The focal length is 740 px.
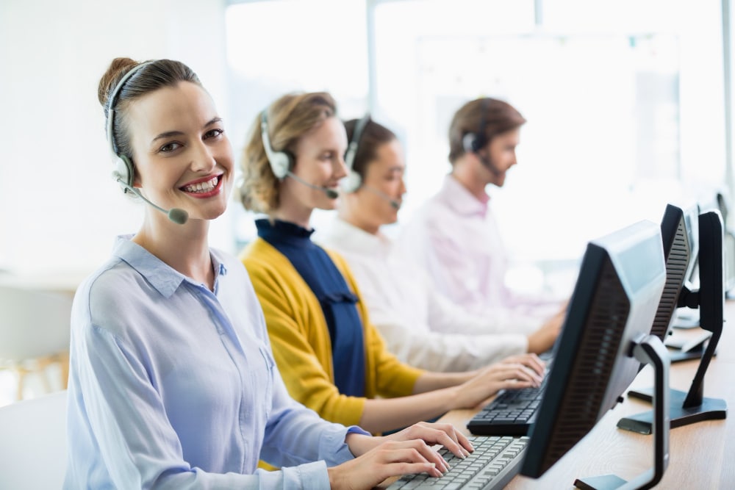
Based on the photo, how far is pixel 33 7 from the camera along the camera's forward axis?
3.59 meters

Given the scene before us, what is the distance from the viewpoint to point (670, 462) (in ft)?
3.59

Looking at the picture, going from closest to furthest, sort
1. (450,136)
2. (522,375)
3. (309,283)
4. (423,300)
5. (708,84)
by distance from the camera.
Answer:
(522,375) < (309,283) < (423,300) < (450,136) < (708,84)

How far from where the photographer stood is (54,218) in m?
3.67

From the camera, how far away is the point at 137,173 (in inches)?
47.0

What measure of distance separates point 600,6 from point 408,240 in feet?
6.60

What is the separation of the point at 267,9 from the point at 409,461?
13.4ft

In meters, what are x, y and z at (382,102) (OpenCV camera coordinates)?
(0.09, -0.86, 4.44)

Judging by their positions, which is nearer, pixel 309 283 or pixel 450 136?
pixel 309 283

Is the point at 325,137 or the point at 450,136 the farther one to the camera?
the point at 450,136

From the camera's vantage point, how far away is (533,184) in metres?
3.92

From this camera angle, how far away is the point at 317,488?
1.00 meters

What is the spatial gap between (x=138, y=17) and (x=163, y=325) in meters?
3.42

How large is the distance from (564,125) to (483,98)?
3.09 ft

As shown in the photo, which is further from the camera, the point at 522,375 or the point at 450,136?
the point at 450,136

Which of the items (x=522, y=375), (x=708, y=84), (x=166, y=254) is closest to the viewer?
(x=166, y=254)

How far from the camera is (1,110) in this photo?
10.8ft

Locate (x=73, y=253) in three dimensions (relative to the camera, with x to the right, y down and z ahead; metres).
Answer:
(-1.52, 0.05, 3.80)

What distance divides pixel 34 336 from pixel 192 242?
23.8 inches

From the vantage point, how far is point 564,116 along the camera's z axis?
3881 millimetres

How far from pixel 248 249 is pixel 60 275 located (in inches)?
70.3

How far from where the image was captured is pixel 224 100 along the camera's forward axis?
4.70m

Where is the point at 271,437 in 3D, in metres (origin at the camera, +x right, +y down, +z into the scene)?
(-0.17, 0.34, 1.32)
